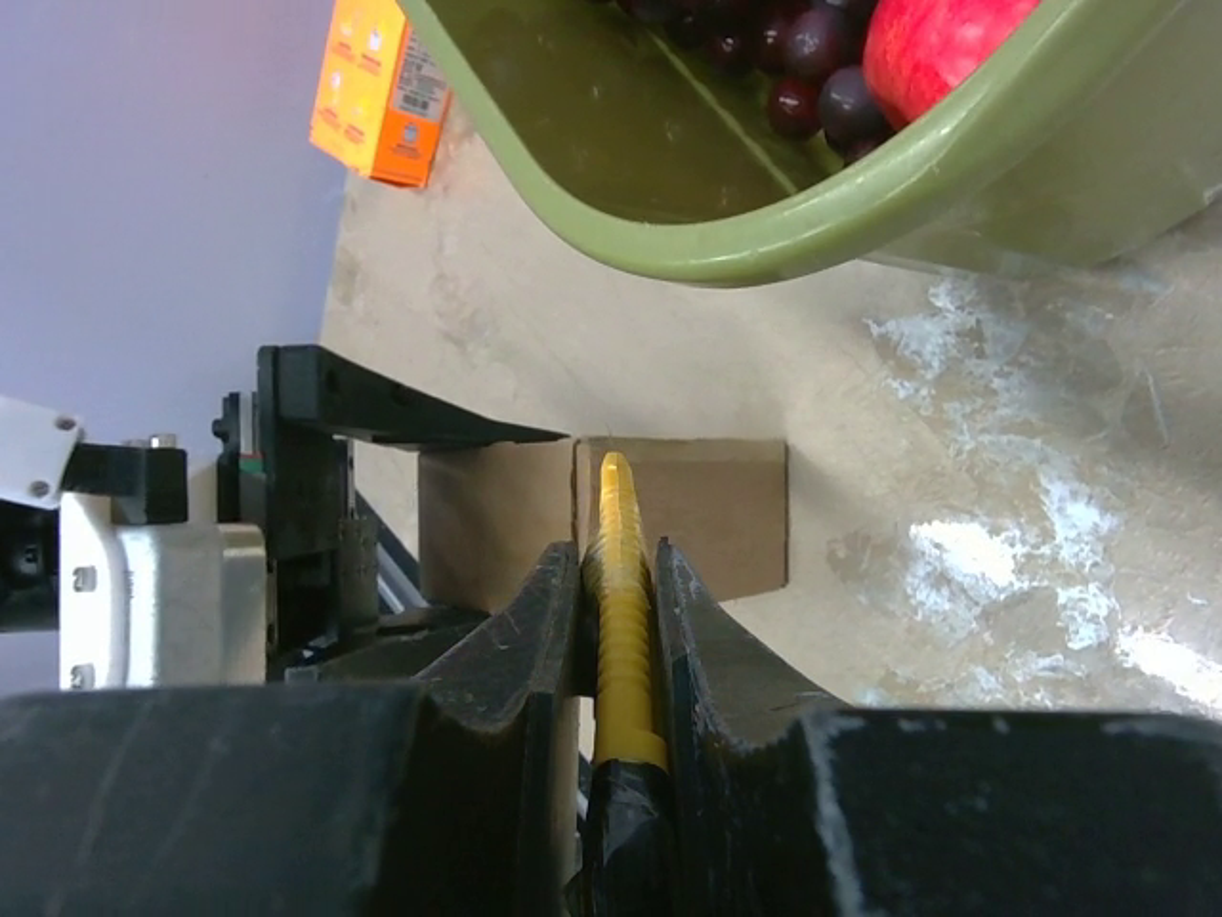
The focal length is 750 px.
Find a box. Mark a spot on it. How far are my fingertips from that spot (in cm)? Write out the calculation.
Where the fingertips would meet: pixel (619, 560), depth ≈ 14.9 cm
Box: pixel (499, 505), depth ≈ 26.3 cm
Ahead = object depth − fingertip depth = 26.3 − 14.9 = 11.4 cm
Right of the fingertips ≈ -4.3 cm
Down from the fingertips ≈ -0.6 cm
Straight-line distance = √(ahead² + right² + down²) = √(11.4² + (-4.3)² + (-0.6)²) = 12.2 cm
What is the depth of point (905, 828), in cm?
3.1
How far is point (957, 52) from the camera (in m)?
0.154
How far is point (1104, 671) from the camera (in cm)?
22.9
